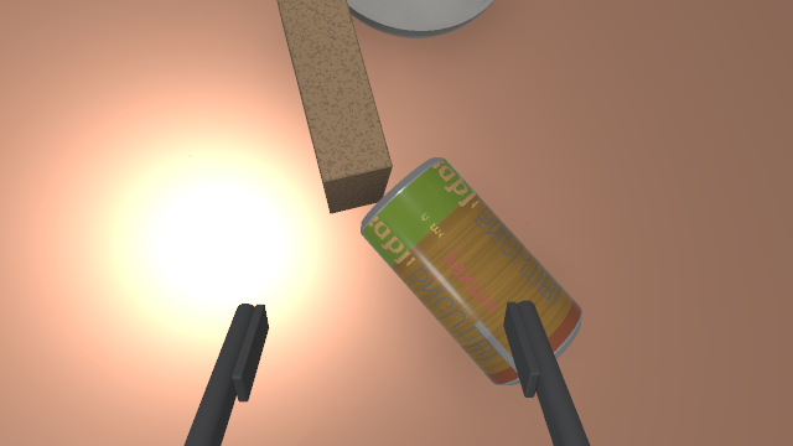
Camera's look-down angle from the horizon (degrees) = 78°
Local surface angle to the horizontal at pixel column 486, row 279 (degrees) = 8°
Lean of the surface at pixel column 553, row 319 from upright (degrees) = 76°
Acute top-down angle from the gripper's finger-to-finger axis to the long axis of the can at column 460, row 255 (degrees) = 49°
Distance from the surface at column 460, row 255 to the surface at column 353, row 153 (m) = 0.075 m
